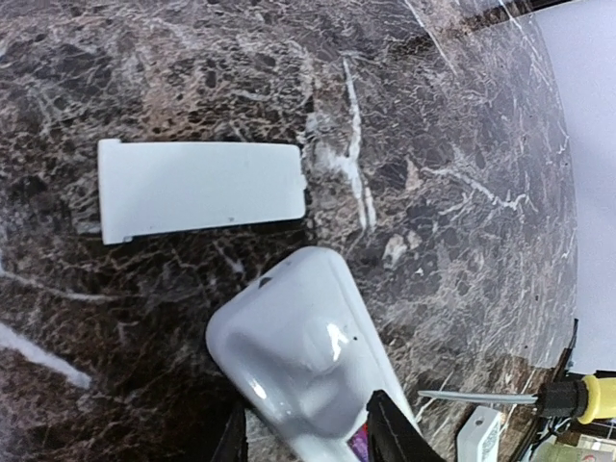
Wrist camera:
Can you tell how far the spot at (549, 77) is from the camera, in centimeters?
About 40.8 centimeters from the camera.
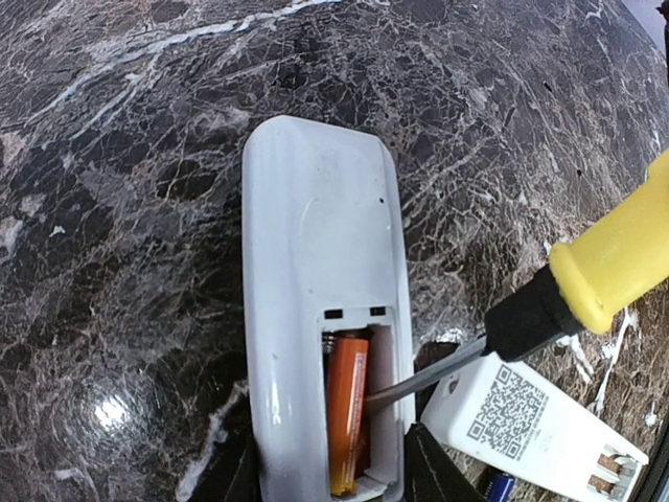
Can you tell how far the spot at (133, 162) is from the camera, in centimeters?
About 10.6 centimeters from the camera.
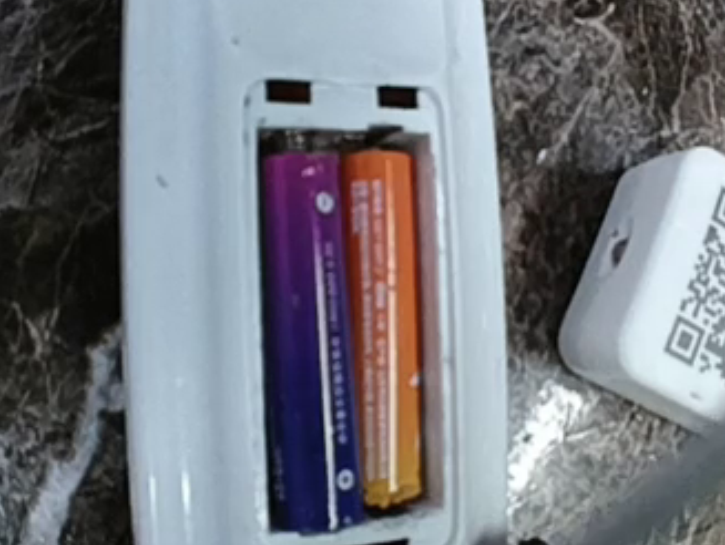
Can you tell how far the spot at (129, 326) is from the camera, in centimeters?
About 8.2 centimeters from the camera.
